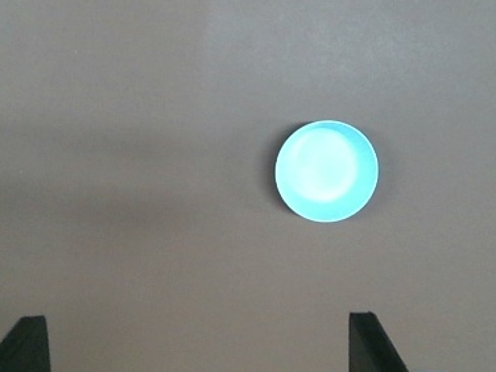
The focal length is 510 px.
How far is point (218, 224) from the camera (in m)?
0.643
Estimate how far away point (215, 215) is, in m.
0.642
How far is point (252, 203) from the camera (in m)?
0.640
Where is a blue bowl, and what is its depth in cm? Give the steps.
Location: (327, 164)
Endpoints: (327, 120), (327, 222)
Size in pixels = 222 − 120 = 102 px
Physical size ≈ 12.2 cm
Depth = focal length × physical size / size in pixels = 510 × 12.2 / 102 = 61.0 cm
